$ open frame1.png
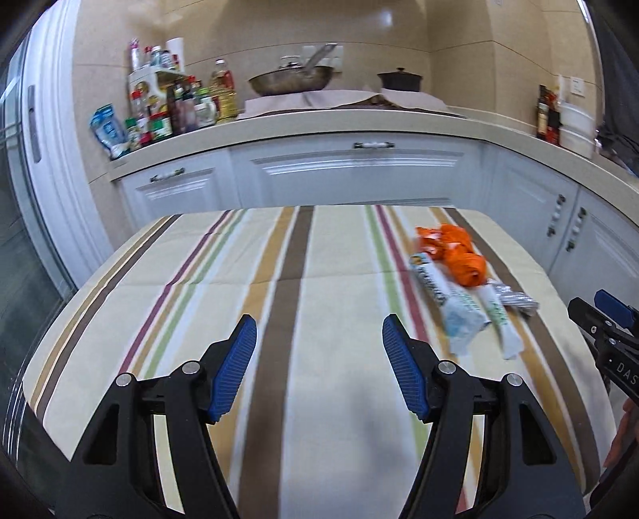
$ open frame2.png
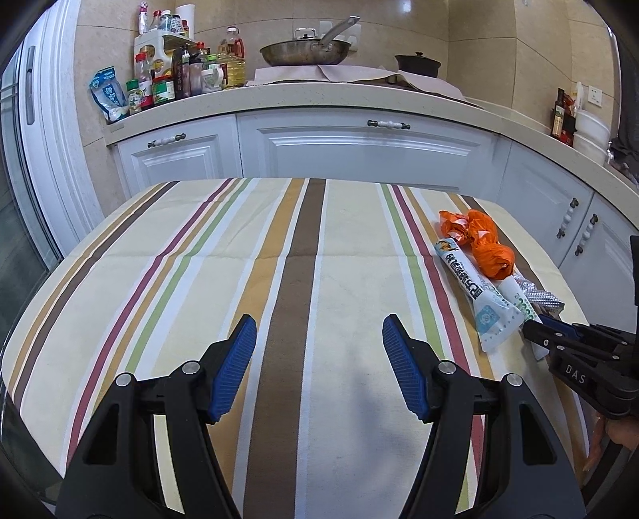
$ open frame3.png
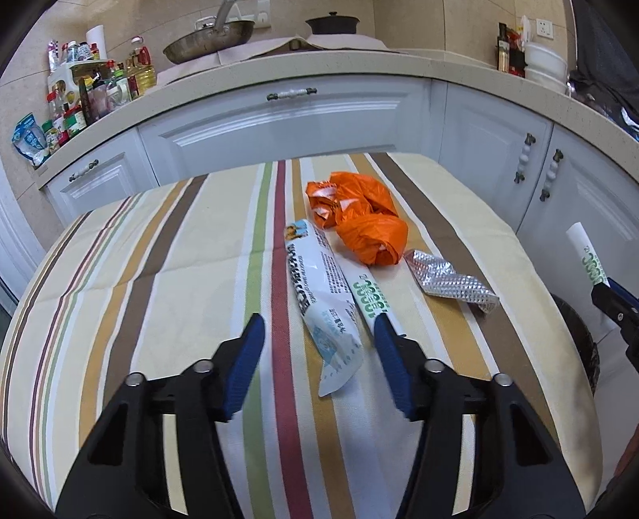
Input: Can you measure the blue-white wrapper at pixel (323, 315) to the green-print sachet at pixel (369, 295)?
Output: 0.043 metres.
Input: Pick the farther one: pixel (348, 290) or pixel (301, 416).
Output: Pixel (348, 290).
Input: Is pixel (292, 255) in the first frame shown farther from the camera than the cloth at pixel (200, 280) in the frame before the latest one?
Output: Yep.
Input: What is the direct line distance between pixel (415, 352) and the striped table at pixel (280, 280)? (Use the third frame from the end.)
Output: 0.225 metres.
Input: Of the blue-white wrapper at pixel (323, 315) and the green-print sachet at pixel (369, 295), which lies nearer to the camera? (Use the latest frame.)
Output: The blue-white wrapper.
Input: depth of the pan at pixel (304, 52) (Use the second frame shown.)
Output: 0.559 metres.
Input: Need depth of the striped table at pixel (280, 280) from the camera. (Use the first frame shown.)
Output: 0.294 metres.
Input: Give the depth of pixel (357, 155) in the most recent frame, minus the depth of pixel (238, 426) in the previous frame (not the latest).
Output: 0.230 metres.
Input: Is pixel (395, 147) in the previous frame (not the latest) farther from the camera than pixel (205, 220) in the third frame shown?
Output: Yep.
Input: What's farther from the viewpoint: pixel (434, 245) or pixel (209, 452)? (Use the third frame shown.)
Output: Pixel (434, 245).
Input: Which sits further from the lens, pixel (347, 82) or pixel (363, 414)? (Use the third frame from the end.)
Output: Pixel (347, 82).
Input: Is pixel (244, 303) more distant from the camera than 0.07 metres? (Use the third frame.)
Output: Yep.
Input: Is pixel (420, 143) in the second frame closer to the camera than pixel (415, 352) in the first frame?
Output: Nope.
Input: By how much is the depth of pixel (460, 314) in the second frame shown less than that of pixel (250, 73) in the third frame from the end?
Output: 0.679 metres.
